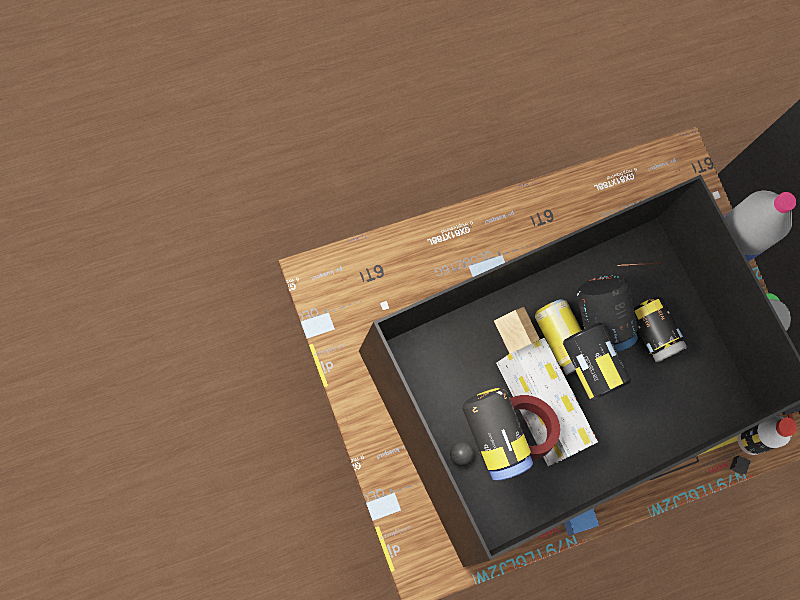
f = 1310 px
Check which of the spot at pixel (642, 256) and the jar at (498, 434) is farther from the camera. Tell me briefly.
The spot at pixel (642, 256) sits farther back.
Under 20 ft from the camera, the block at (581, 522)?
Yes
Is the spot at pixel (492, 215) more in the foreground than the spot at pixel (93, 563)?
Yes
What's the length of the vector from the jar at (498, 434) to the spot at pixel (642, 256)? Tell me briefly.
Somewhere around 1.7 ft.
Check which of the spot at pixel (412, 310) and the spot at pixel (773, 484) is farther from the camera. Tell me briefly.
The spot at pixel (773, 484) is farther.
